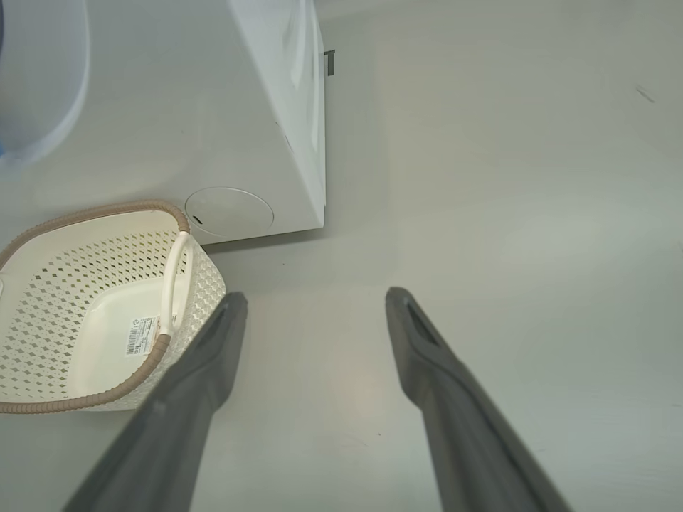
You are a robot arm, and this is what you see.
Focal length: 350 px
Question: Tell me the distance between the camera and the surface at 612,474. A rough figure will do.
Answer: approx. 323mm

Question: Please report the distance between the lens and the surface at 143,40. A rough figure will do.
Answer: approx. 264mm

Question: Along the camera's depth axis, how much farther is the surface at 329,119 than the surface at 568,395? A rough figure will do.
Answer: approx. 290mm

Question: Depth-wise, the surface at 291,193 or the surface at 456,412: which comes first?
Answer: the surface at 456,412

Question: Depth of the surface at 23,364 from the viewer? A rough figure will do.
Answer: approx. 417mm

